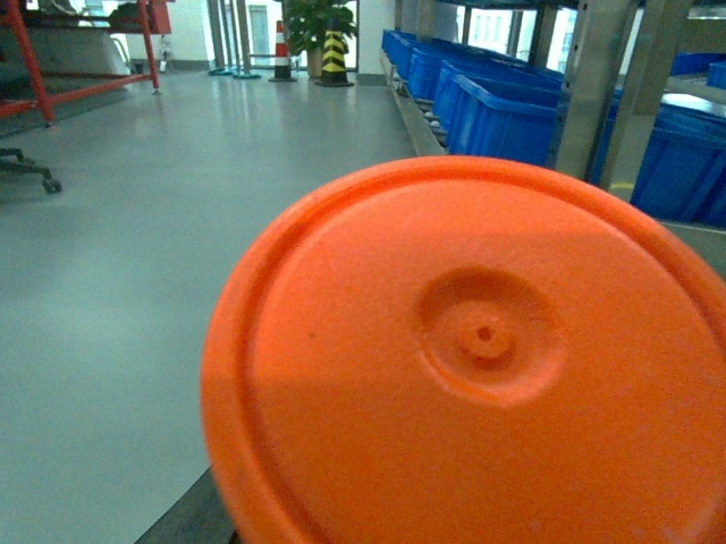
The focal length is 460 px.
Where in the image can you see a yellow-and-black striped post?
(335, 54)

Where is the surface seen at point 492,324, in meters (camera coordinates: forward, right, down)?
(0.074, 0.020, 0.007)

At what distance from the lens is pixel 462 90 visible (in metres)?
0.983

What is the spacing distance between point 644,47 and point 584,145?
5.94 inches

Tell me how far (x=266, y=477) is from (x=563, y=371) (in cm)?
4.9

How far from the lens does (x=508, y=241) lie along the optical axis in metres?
0.080

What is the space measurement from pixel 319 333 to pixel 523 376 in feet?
0.110

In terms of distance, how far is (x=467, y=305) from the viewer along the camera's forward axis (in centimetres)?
7.8

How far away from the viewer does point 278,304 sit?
0.077 metres

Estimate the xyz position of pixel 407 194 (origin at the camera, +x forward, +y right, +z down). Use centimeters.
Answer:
(8.4, 0.6, -1.6)

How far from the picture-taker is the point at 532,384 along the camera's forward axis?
0.072 metres

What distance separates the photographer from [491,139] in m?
0.812

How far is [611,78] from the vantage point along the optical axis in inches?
25.71

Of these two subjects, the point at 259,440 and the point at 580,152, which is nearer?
the point at 259,440

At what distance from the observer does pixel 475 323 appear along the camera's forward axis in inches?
2.95

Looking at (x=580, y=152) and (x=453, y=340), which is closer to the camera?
(x=453, y=340)

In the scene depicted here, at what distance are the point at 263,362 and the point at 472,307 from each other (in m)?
0.036

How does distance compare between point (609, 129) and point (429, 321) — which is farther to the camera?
point (609, 129)

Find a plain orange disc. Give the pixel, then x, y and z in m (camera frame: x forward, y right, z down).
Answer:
(477, 363), at (0.072, 0.016, 0.013)
